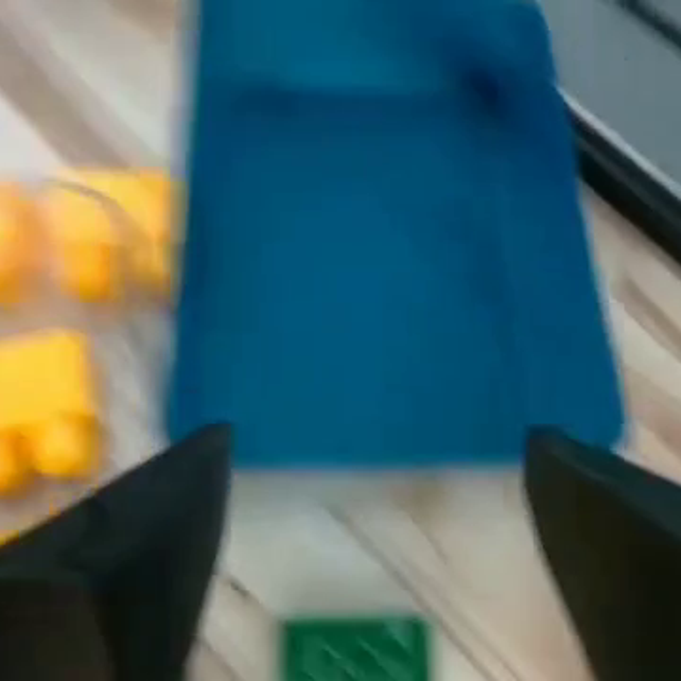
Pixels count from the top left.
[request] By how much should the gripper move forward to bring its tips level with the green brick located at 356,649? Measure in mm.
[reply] 96 mm
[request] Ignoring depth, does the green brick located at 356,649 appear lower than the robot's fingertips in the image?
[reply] yes
